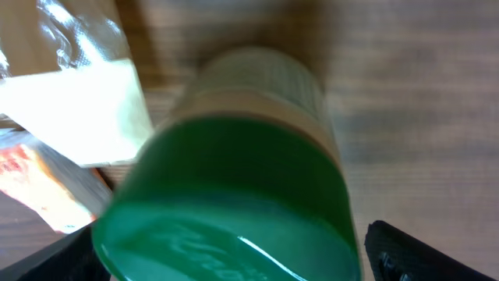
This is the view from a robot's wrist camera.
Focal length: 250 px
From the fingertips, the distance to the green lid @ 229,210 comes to 0.05 m.
